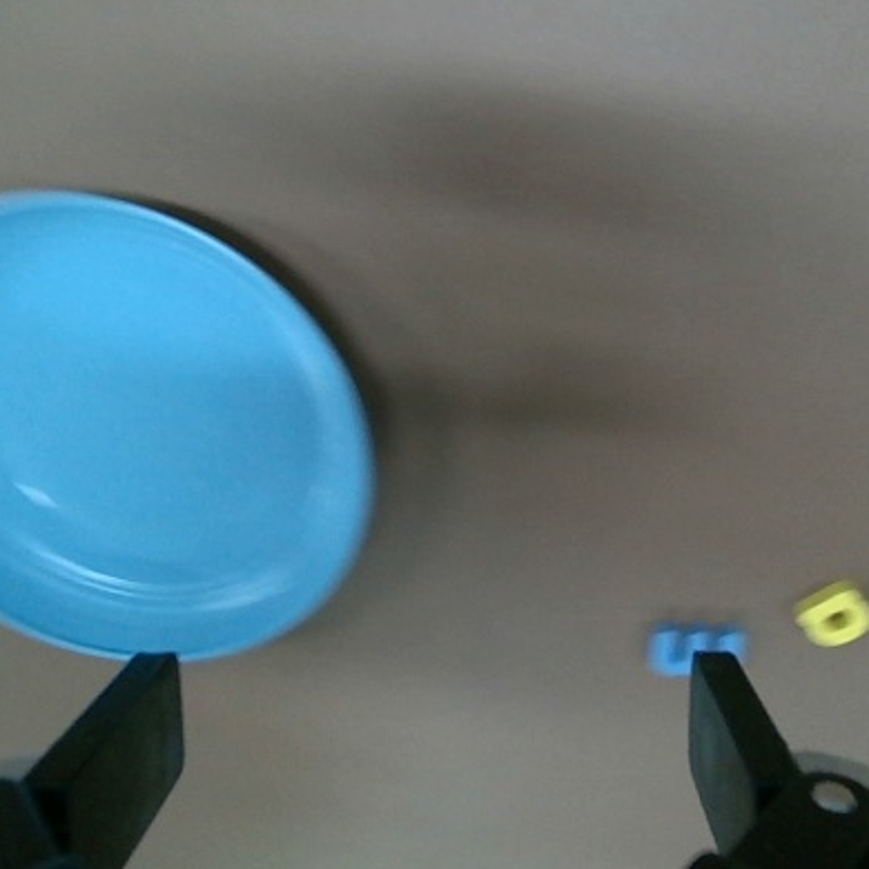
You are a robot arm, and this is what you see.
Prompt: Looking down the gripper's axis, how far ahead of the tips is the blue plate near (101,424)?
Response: 17.8 centimeters

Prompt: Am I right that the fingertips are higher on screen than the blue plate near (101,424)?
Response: No

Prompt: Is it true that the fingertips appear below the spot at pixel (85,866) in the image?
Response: No

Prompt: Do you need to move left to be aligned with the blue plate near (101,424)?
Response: Yes

